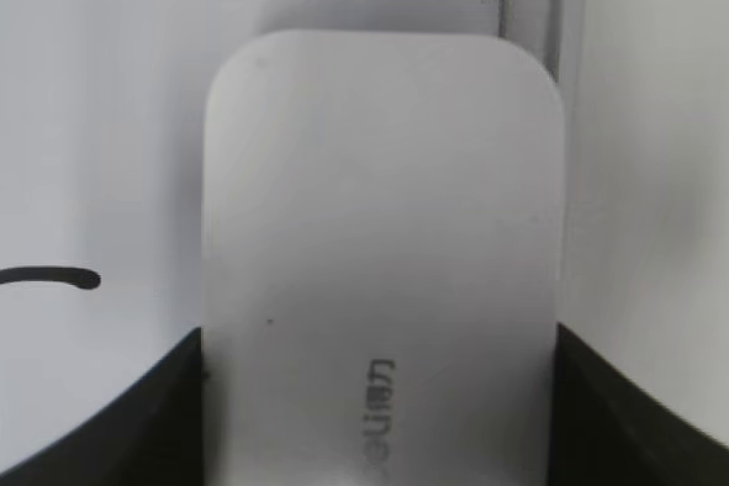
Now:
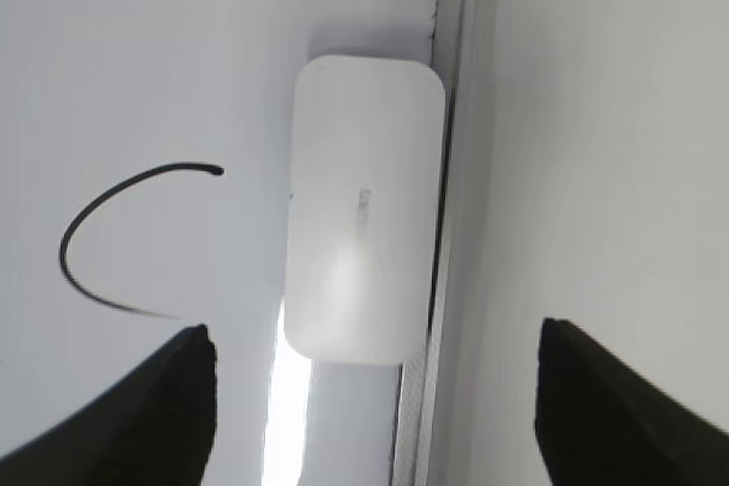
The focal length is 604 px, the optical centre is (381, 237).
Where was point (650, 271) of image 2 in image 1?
out of view
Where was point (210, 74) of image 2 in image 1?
[68, 92]
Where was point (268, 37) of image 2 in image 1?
[174, 14]
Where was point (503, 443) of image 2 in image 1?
out of view
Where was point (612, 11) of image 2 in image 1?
out of view
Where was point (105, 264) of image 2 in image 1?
out of view
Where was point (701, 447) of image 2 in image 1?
on the gripper
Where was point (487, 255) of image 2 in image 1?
hidden
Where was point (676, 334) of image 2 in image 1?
out of view
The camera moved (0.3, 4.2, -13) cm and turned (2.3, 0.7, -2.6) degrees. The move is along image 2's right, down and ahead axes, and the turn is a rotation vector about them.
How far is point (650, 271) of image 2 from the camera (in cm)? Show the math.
Match in image 1: out of view, so can't triangulate
Depth by eye ≈ 29.6 cm
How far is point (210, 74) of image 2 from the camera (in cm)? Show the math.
Match in image 1: (68, 92)
Lens distortion: small
Corrected for the turn = (68, 92) rotated by (-2.3, -0.7, 2.6) degrees = (68, 102)
Parallax in x = 68 − 210 = -142 px
Pixels from centre = 68 − 381 = -313 px
Depth = (focal length × move right − pixels from centre × move ahead) ÷ parallax = (604 × 0.3 − (-313) × (-13)) ÷ (-142) = (181.2 − 4069) ÷ (-142) = -3887.8 ÷ (-142) = 27.4 cm
